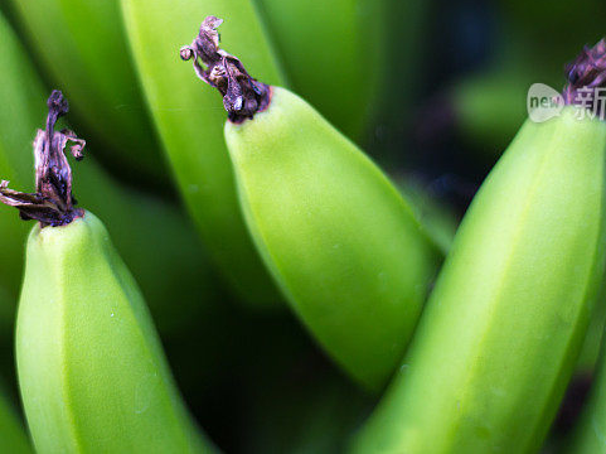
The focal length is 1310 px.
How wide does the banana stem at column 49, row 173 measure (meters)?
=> 0.016 m
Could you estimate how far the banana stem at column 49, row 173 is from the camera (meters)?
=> 0.303 m
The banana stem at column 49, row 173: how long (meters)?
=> 0.031 m
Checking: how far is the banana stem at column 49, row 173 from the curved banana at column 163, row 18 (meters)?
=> 0.051 m
